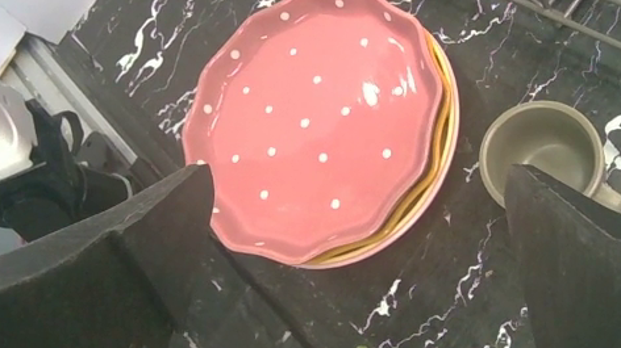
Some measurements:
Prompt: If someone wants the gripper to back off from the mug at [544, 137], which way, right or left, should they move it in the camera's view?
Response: left

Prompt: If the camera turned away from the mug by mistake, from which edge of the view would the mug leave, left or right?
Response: right

